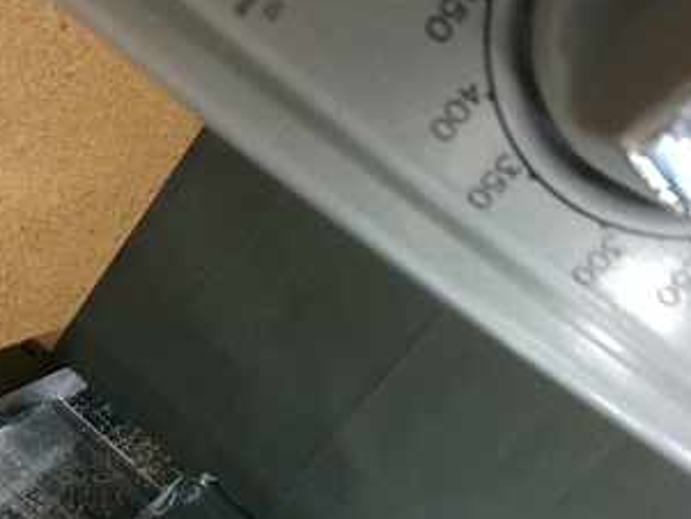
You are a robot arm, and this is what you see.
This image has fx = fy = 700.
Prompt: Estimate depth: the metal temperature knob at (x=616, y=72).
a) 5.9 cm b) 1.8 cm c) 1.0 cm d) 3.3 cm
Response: a) 5.9 cm

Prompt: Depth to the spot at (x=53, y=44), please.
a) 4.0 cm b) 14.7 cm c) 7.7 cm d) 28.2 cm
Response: d) 28.2 cm

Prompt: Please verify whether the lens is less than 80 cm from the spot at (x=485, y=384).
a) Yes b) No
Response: a) Yes

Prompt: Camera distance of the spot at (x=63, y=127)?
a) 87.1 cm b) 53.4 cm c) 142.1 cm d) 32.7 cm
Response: d) 32.7 cm

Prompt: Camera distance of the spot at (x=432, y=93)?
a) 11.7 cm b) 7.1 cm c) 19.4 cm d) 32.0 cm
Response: b) 7.1 cm

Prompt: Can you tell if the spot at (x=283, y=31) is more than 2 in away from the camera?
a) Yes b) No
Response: a) Yes

